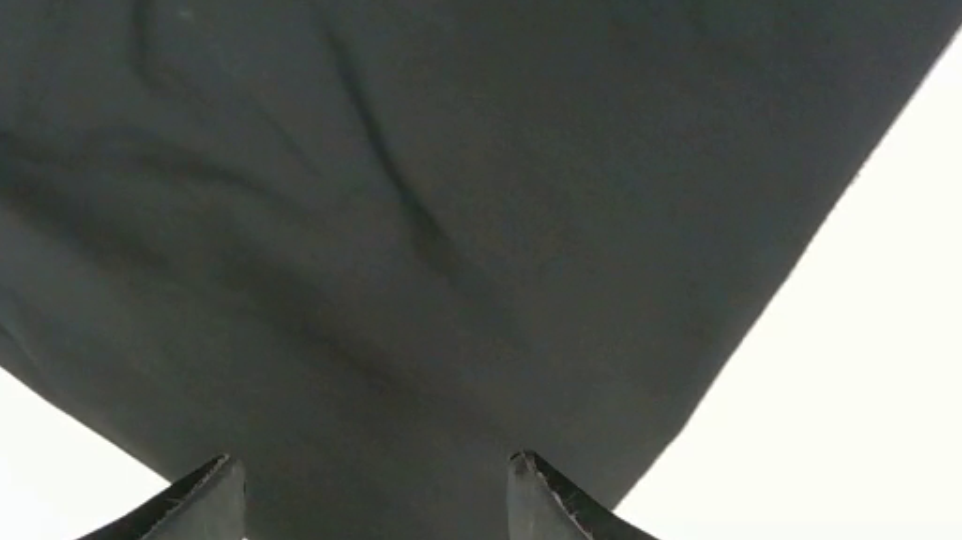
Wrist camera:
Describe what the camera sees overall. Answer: A dark grey, wrinkled piece of fabric fills most of the view, lying on a bright white surface. The tips of two gripper fingers show at the bottom edge.
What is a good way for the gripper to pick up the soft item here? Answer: Pinch a fold or an edge, then lift gently.
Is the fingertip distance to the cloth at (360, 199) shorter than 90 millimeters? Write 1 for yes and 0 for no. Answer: 0
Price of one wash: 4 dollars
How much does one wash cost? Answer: 4 dollars.
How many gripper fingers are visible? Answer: Two.
